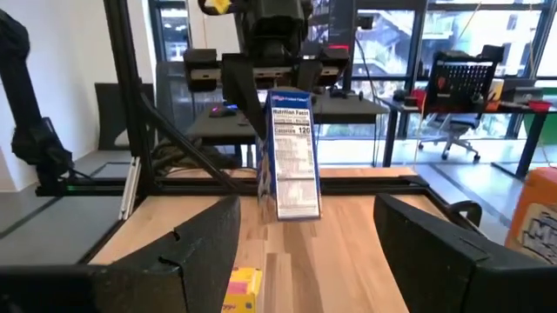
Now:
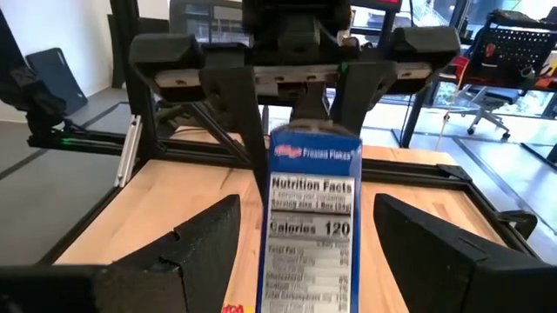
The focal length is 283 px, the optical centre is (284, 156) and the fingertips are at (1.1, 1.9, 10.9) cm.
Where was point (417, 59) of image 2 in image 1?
[332, 65]
